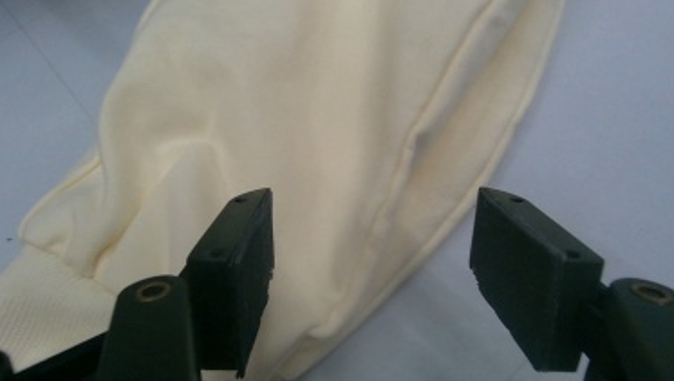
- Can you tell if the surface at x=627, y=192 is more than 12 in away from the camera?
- no
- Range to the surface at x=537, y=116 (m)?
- ~0.167 m
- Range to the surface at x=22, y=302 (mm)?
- ~148 mm
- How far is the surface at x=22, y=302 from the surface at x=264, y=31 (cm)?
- ~14.8 cm
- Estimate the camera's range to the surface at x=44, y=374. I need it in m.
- ~0.060 m
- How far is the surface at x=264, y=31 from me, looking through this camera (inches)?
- ~7.1 in
